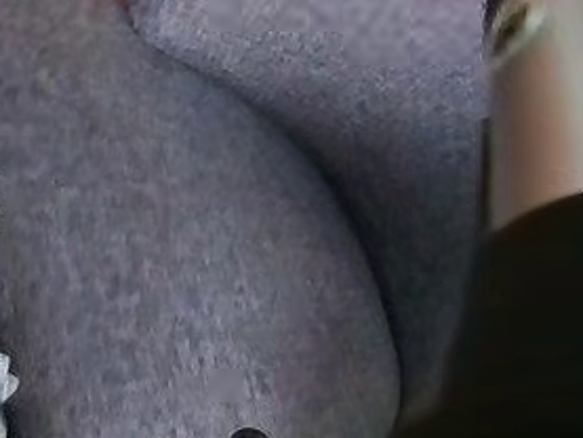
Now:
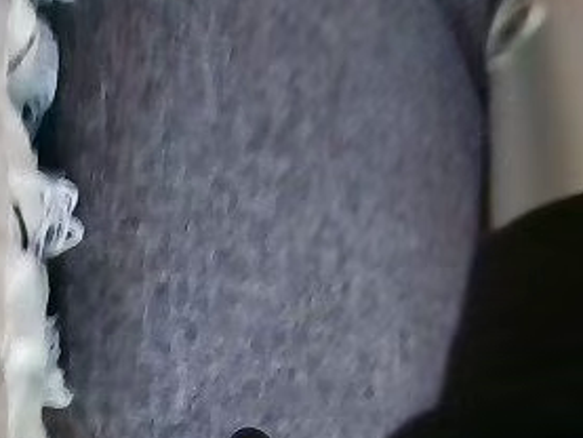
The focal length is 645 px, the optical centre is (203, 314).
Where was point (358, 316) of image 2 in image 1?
[216, 376]
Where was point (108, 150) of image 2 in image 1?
[18, 329]
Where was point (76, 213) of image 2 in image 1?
[10, 371]
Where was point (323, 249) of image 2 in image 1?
[177, 342]
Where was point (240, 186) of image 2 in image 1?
[109, 324]
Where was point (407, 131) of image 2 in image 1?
[233, 227]
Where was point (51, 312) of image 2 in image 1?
out of view
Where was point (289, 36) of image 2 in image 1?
[120, 211]
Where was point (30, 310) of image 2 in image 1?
out of view
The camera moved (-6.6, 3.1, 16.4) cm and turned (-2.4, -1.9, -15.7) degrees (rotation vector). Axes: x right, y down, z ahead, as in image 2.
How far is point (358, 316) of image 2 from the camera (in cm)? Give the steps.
In image 1: (216, 376)
Lens distortion: small
Without the rotation = (216, 376) rotated by (2.4, 1.9, 15.7) degrees = (224, 353)
Disparity in x = 224 - 358 = -134 px
Pixels from centre = 224 - 203 = 21 px
Depth = (focal length · move right - pixels from centre · move ahead) / disparity = (645 · (-6.6) - 21 · 16.4) / (-134) = (-4257 - 344.4) / (-134) = -4601.4 / (-134) = 34.3 cm
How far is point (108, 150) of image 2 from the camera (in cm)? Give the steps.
In image 1: (18, 329)
Lens distortion: small
Without the rotation = (18, 329) rotated by (2.4, 1.9, 15.7) degrees = (47, 255)
Disparity in y = 255 - 150 = 105 px
Pixels from centre = 255 - 314 = -59 px
Depth = (focal length · move down - pixels from centre · move ahead) / disparity = (645 · 3.1 - (-59) · 16.4) / 105 = (1999.5 - (-967.6)) / 105 = 2967.1 / 105 = 28.3 cm
